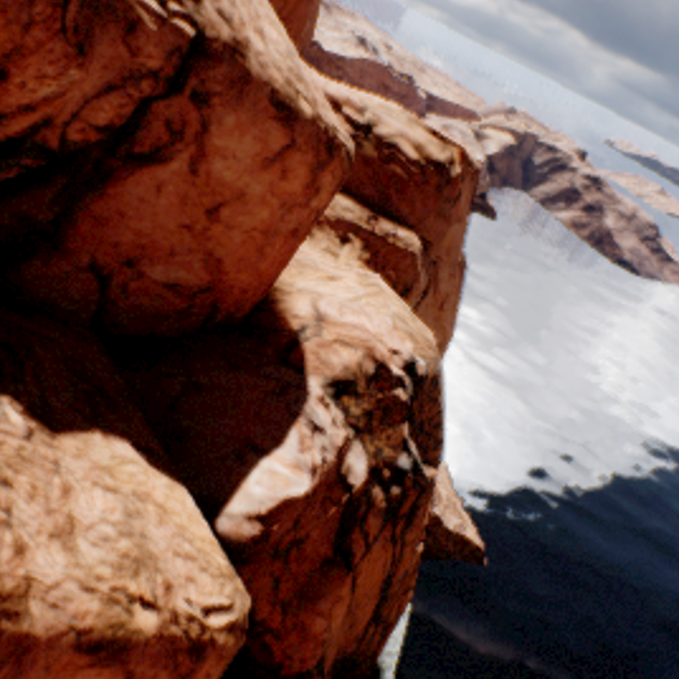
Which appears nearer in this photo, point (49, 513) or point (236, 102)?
point (49, 513)

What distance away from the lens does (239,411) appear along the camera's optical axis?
25.2 m

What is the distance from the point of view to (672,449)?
78568 millimetres

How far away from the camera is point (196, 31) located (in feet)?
70.6

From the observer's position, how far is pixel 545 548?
53.8m

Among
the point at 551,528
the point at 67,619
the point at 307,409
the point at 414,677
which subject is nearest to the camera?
the point at 67,619

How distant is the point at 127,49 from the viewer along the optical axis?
770 inches

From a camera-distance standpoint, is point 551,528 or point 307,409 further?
point 551,528

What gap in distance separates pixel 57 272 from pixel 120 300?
7.12 feet

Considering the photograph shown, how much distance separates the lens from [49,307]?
2408 centimetres

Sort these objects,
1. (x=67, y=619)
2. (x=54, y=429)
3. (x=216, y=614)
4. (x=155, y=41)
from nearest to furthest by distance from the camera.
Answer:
(x=67, y=619), (x=54, y=429), (x=216, y=614), (x=155, y=41)

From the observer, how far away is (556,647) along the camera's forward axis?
4570cm

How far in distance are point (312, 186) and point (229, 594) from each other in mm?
13580

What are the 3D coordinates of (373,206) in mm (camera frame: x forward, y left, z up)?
(44797, -1789, 7328)

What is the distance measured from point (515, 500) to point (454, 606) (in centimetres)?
1433

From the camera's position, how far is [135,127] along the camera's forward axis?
22.0m

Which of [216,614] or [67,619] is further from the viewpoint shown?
[216,614]

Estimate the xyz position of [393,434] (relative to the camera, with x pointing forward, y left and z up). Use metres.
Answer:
(28.36, -1.84, -3.31)

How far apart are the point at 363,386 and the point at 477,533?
27054 mm

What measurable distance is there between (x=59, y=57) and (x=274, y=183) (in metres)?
8.63

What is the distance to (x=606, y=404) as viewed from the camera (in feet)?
266

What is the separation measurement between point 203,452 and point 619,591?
129 feet

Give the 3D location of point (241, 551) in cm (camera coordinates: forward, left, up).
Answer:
(2188, 269, -574)
